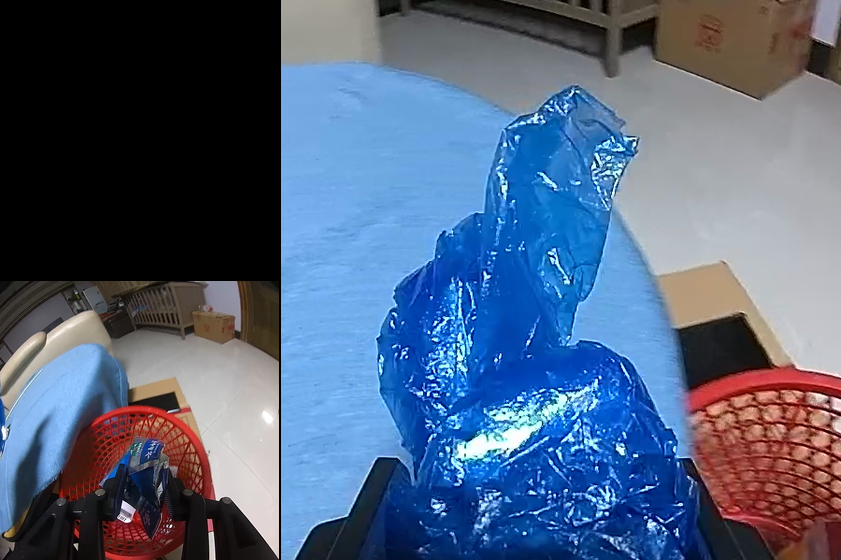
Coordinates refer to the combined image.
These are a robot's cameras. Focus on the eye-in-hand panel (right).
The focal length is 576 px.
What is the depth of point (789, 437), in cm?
32.9
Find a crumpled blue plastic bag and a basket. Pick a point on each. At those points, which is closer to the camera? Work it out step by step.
Crumpled blue plastic bag: pixel (531, 432), depth ≈ 9.6 cm
Basket: pixel (793, 423), depth ≈ 32.2 cm
Comparison: 9.6 < 32.2
Answer: crumpled blue plastic bag
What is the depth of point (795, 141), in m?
1.548
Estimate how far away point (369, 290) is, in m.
0.315
